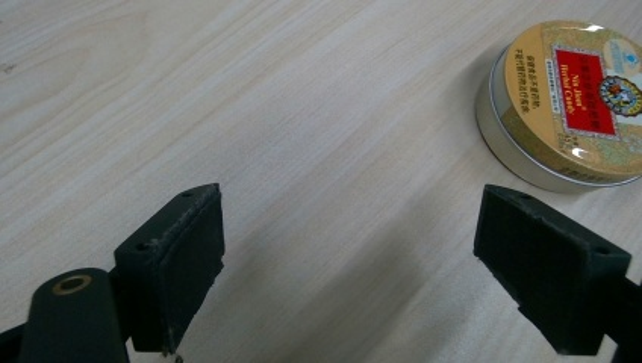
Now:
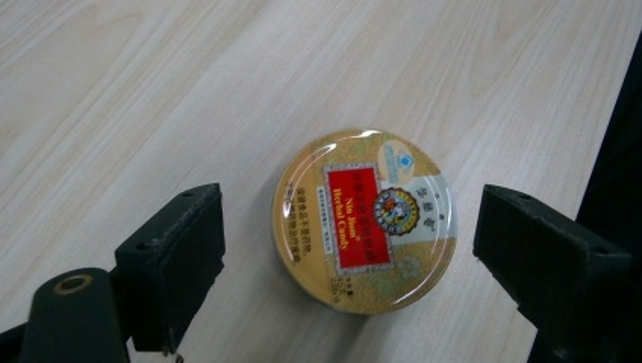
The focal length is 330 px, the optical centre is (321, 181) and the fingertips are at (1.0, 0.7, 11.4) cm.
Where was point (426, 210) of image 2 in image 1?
out of view
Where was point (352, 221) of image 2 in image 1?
[577, 93]
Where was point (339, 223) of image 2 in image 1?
[566, 91]
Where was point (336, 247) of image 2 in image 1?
[563, 110]
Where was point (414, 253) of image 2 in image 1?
[639, 134]
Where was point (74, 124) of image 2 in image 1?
out of view
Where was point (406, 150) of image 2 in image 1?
[632, 50]
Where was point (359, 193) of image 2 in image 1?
[585, 73]
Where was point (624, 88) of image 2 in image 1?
out of view
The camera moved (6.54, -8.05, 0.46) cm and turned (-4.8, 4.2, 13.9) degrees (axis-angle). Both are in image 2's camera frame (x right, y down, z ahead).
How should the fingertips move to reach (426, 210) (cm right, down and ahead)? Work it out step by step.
Same point in image 1: out of view, so can't triangulate
Depth by eye ≈ 12.5 cm
Right of the camera = (x - centre x) * depth / focal length = (426 - 321) * 12.5 / 330 = 4.0 cm
Down from the camera = (y - centre y) * depth / focal length = (210 - 181) * 12.5 / 330 = 1.1 cm
Offset = (right, down, depth) - fingertips = (4.0, 1.1, 12.5) - (1.0, 0.7, 11.4) = (3.0, 0.4, 1.1) cm
Would closing now pinch that exact spot? maybe
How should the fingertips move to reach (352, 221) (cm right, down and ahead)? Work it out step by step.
Same point in image 1: (577, 93)
Lens distortion: small
Without the rotation = (577, 93) rotated by (4.8, -4.2, -13.9) degrees = (517, 12)
Shift in y = 12 - 221 = -209 px
Pixels from centre = 12 - 181 = -169 px
Depth = (focal length * move down - pixels from centre * move ahead) / shift = (330 * (-8.05) - (-169) * 0.46) / (-209) = (-2656.5 - (-77.74)) / (-209) = -2578.76 / (-209) = 12.3 cm
Right of the camera = (x - centre x) * depth / focal length = (352 - 321) * 12.3 / 330 = 1.2 cm
Down from the camera = (y - centre y) * depth / focal length = (221 - 181) * 12.3 / 330 = 1.5 cm
Offset = (right, down, depth) - fingertips = (1.2, 1.5, 12.3) - (1.0, 0.7, 11.4) = (0.2, 0.8, 0.9) cm
Would closing now pinch that exact spot? maybe
